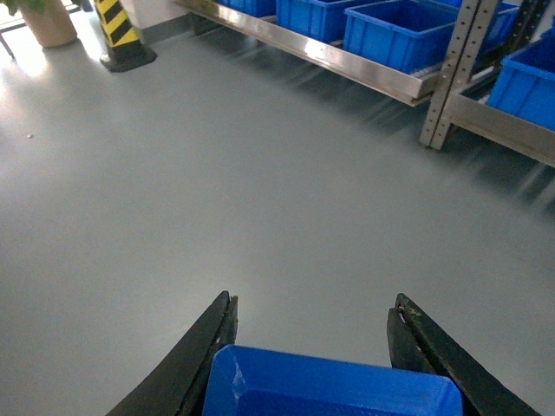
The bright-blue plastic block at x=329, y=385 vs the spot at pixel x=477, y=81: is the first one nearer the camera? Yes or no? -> yes
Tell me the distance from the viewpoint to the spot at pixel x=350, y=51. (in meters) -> Around 1.50m.
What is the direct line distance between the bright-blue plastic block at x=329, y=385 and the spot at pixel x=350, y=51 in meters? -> About 1.64m apart.
